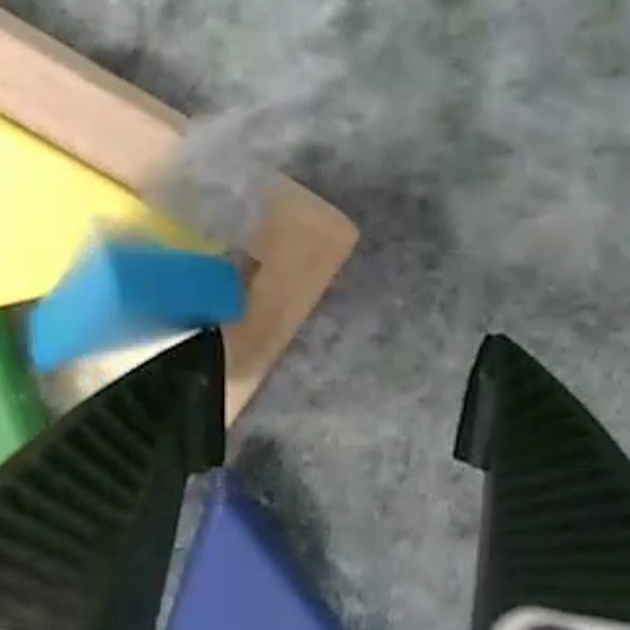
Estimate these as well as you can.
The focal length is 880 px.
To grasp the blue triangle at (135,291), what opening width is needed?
14 mm.
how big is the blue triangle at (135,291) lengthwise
30 mm.
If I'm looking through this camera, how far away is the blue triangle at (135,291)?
107 mm.
